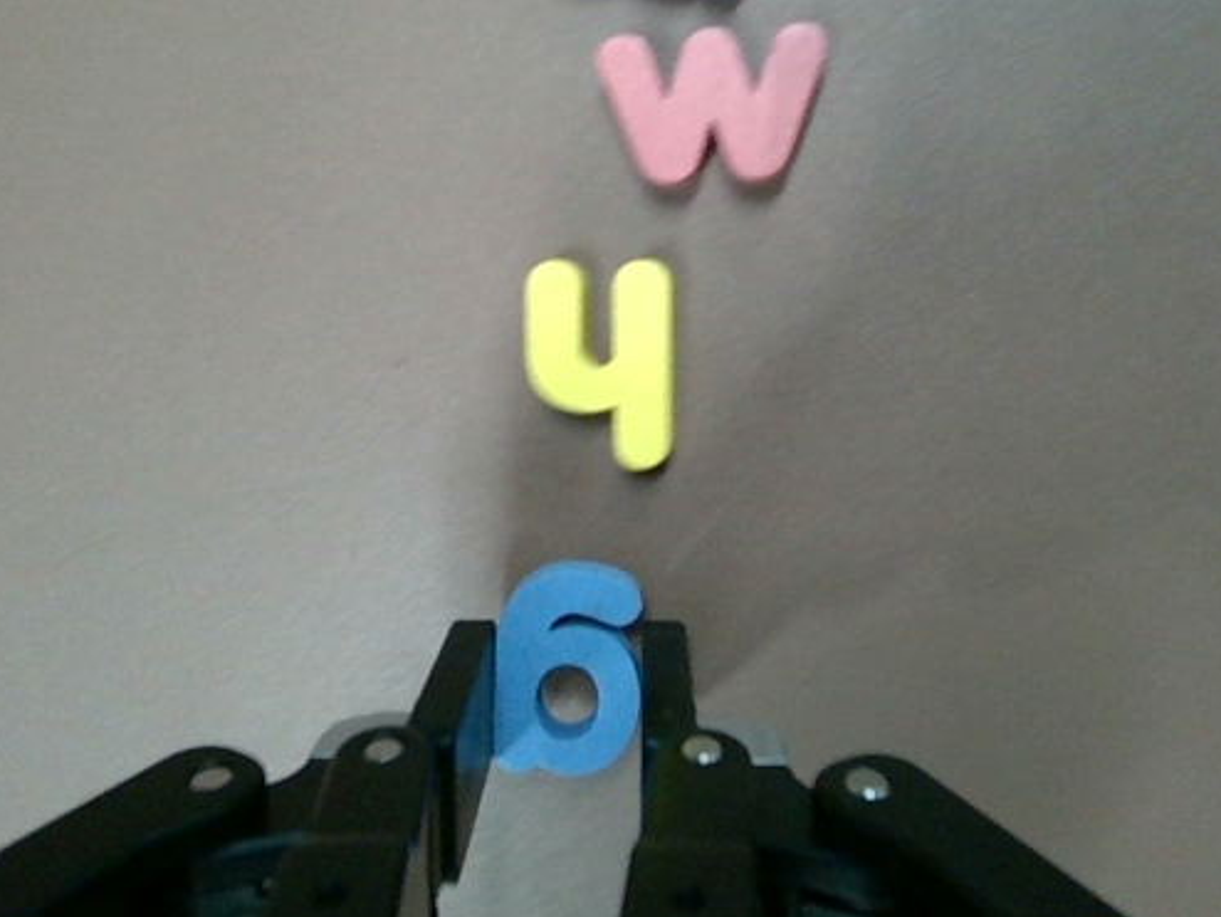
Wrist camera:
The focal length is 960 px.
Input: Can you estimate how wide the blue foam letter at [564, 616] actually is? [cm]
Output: approx. 2.2 centimeters
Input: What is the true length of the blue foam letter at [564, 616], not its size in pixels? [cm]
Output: approx. 3.3 centimeters
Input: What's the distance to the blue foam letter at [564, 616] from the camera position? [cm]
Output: approx. 15.1 centimeters
